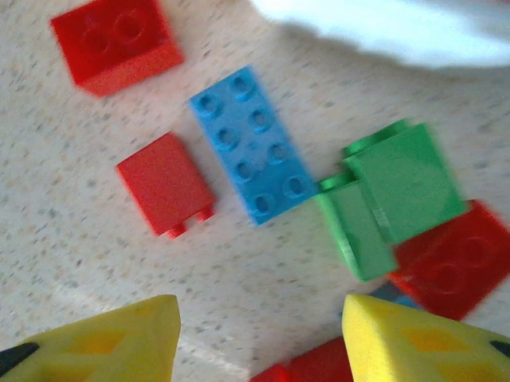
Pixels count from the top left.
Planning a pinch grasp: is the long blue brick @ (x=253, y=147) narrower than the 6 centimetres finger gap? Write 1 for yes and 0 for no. 1
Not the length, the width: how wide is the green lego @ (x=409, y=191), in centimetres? 3.3 centimetres
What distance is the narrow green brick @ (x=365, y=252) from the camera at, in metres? 0.121 metres
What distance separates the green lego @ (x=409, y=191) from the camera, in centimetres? 11.9 centimetres
